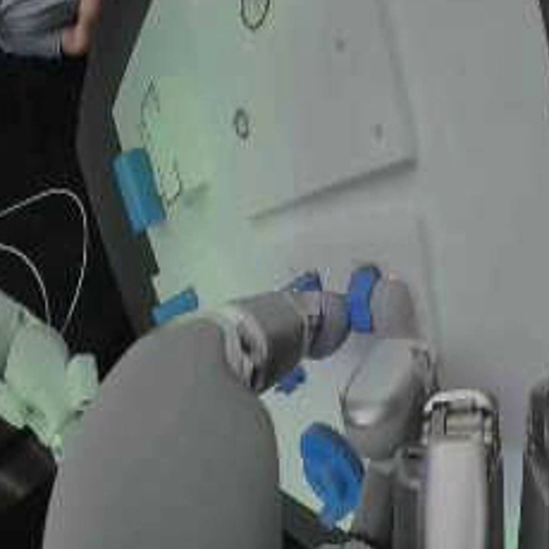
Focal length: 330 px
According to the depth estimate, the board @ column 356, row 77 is 0.115 meters from the camera.
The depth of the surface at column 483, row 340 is 0.108 meters.
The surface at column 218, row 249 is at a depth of 0.245 meters.
